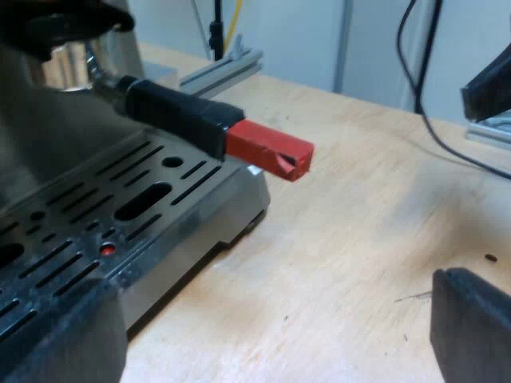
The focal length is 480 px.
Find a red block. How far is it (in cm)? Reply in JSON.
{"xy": [274, 151], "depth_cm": 25.1}
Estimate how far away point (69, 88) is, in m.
0.297
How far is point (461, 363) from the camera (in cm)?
10.5
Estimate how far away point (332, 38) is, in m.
1.239
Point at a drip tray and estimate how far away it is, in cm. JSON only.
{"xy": [137, 215], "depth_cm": 37.0}
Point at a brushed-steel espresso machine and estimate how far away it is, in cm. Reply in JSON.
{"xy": [116, 203], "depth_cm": 36.8}
